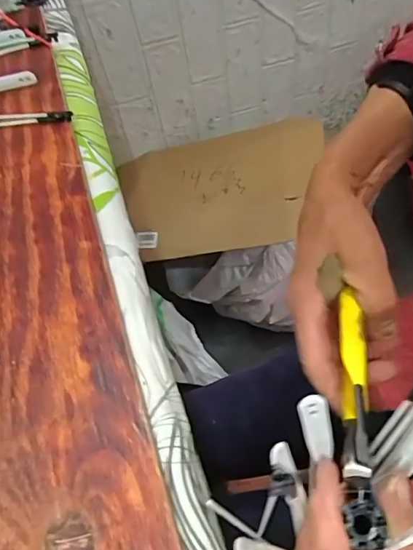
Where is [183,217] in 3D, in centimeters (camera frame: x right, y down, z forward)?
(-3.8, -10.8, 90.8)

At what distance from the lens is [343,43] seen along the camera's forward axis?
1.082 metres

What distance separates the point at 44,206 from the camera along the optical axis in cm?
39.0

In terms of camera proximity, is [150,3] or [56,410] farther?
[150,3]

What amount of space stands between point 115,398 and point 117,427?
0.019 metres

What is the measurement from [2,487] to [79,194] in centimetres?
22.2

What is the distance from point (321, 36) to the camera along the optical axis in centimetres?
104.5

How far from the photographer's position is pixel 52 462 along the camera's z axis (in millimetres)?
283

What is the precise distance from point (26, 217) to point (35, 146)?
7.6cm

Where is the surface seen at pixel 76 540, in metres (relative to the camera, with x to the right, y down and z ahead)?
(-0.071, 0.149, 0.258)

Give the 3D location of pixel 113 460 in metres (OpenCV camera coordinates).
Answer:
(-0.054, 0.112, 0.277)

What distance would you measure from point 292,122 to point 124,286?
0.760m

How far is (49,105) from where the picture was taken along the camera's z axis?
0.473 metres

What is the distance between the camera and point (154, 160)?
3.536ft

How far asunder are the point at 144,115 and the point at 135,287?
0.796 metres

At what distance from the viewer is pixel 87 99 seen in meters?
0.502

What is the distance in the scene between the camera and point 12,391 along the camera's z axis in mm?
310

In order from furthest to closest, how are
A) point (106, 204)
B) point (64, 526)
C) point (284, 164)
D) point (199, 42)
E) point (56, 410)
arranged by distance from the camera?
point (199, 42) > point (284, 164) > point (106, 204) > point (56, 410) > point (64, 526)

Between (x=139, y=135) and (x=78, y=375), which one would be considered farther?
(x=139, y=135)

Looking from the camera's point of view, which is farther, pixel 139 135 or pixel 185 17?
pixel 139 135

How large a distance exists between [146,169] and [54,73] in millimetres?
568

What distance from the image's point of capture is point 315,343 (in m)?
0.285

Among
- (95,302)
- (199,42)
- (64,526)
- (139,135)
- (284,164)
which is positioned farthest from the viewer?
(139,135)
